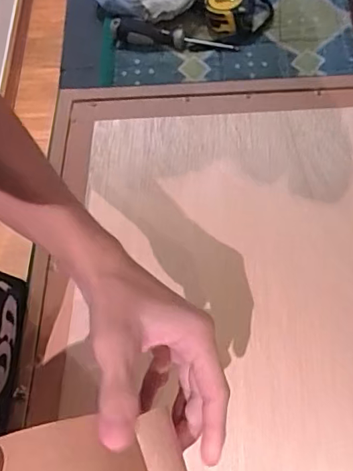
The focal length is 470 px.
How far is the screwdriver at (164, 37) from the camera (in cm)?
63.3
